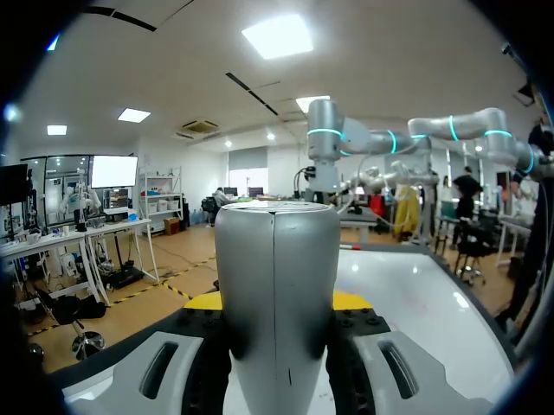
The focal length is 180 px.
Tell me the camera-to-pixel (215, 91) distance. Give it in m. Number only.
2.26
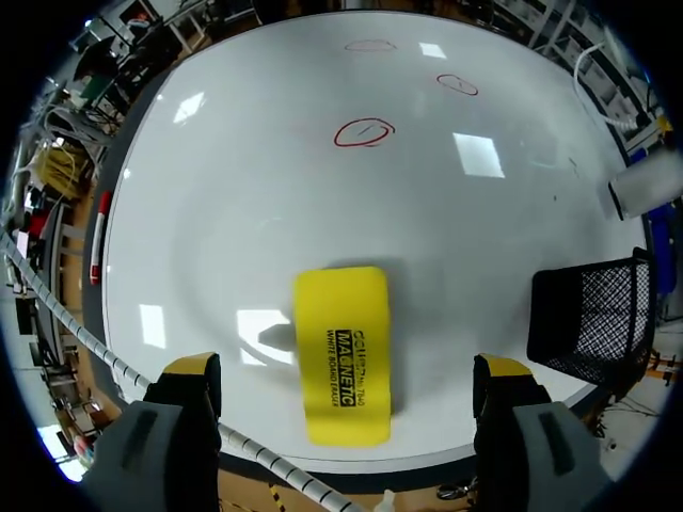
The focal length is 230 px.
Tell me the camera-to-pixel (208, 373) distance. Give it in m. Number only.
0.07
